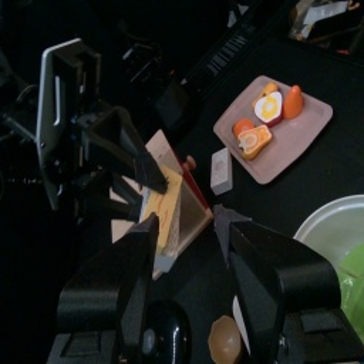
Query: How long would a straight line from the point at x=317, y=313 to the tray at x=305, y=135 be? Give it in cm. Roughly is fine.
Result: I'd say 37 cm.
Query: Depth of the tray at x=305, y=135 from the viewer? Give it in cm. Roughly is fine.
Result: 39 cm, roughly.
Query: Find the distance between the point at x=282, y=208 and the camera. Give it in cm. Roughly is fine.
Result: It's about 35 cm away.
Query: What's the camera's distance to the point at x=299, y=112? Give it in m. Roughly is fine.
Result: It's 0.42 m away.
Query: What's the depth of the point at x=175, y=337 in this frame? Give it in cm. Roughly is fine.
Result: 33 cm.
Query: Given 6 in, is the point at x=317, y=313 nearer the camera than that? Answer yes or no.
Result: yes
